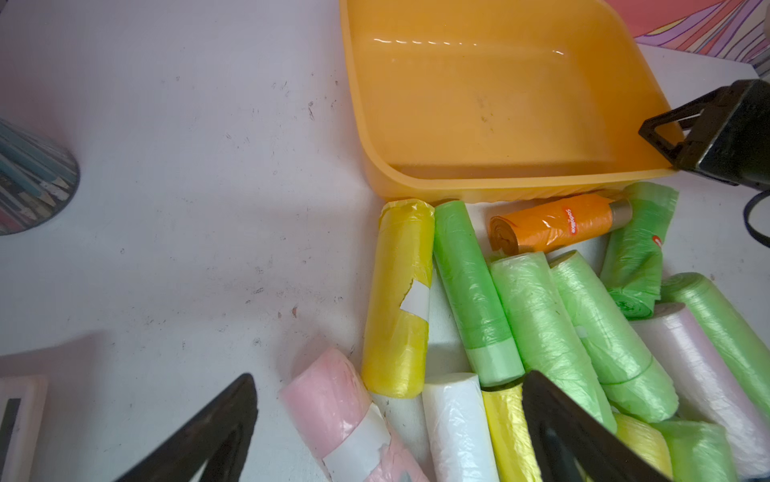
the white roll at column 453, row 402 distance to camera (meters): 0.195
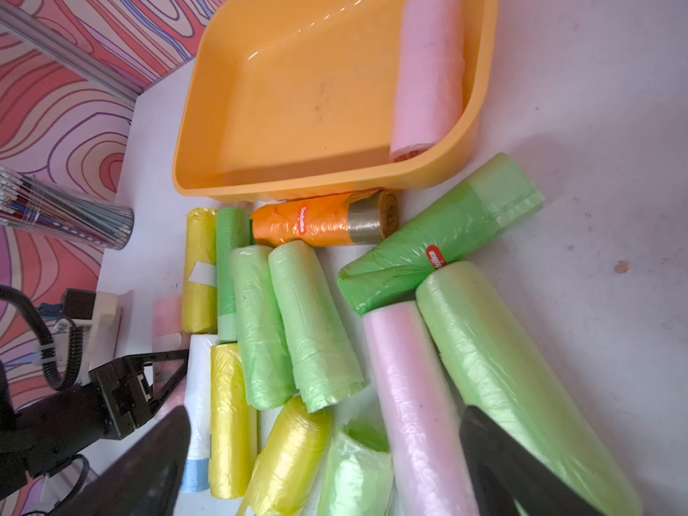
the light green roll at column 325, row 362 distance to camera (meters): 0.232
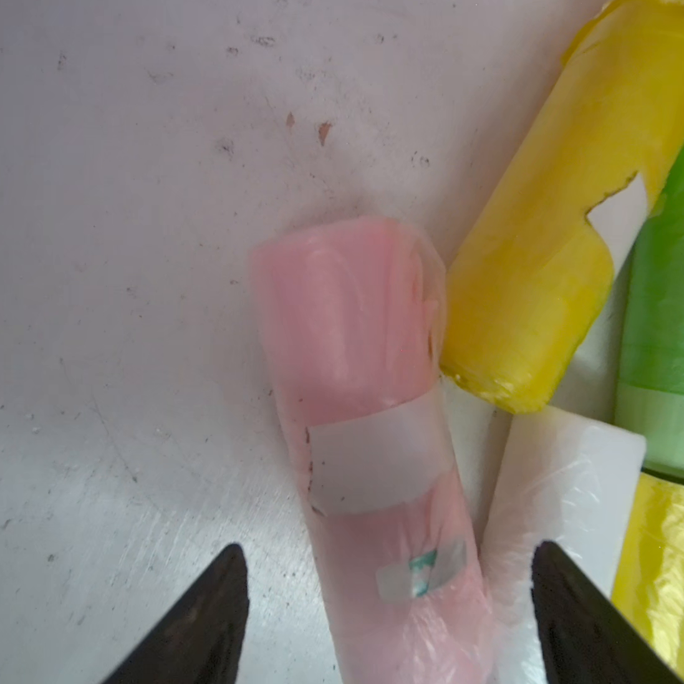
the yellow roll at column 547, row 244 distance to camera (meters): 0.128
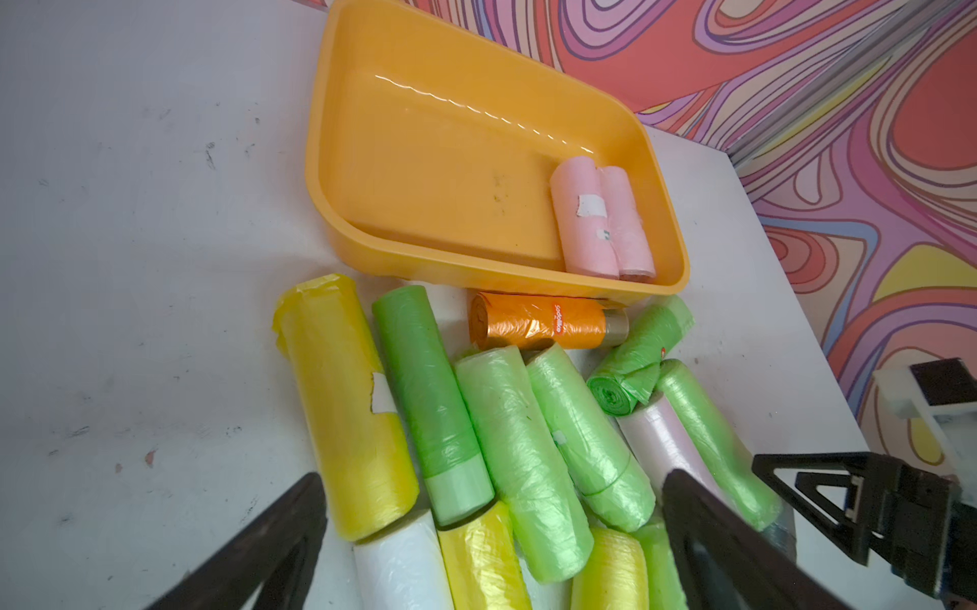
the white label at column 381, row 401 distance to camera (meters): 0.206
